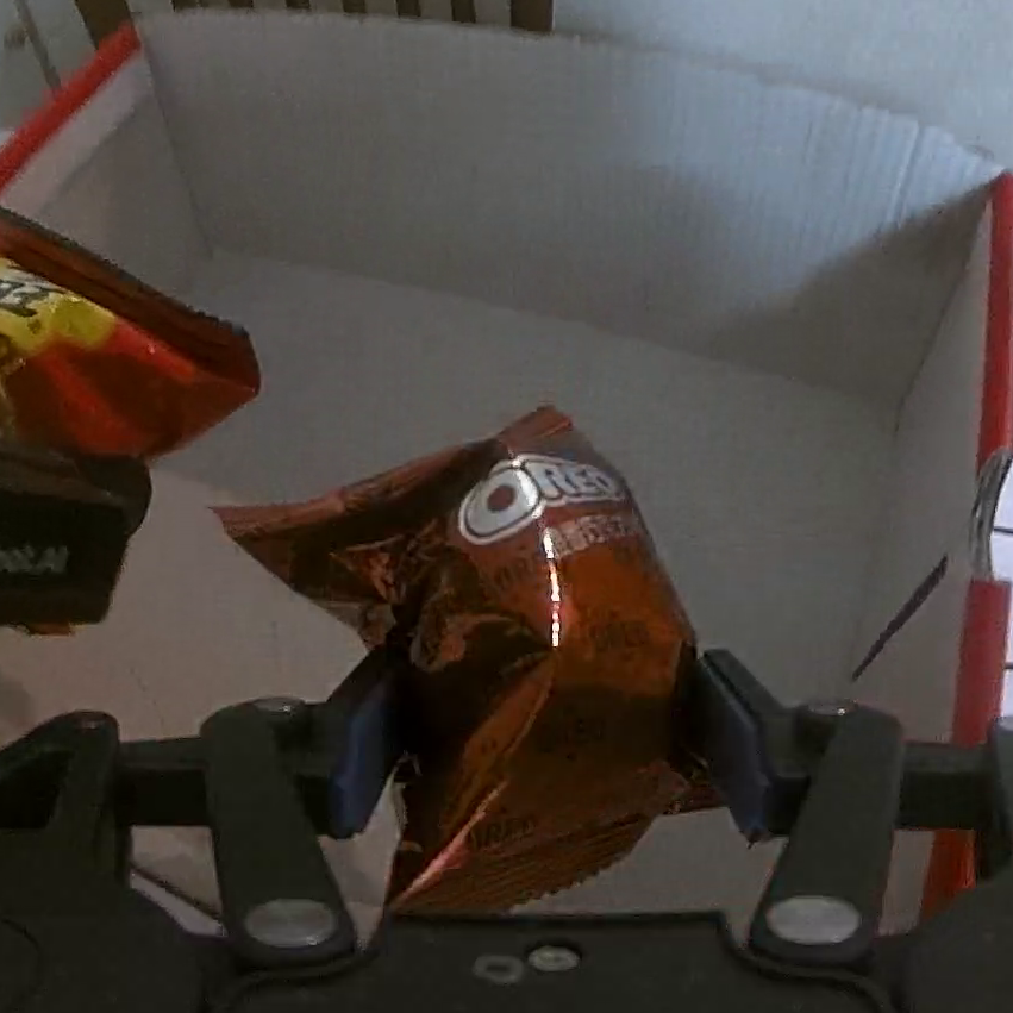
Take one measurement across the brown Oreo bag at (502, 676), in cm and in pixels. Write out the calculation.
True span ≈ 6.8 cm
Opposite edges: (408, 464), (590, 876)
Span in the image = √((590 − 408)² + (876 − 464)²) = 450 px
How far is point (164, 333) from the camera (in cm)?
17.0
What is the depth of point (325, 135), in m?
0.269
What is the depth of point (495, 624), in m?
0.118
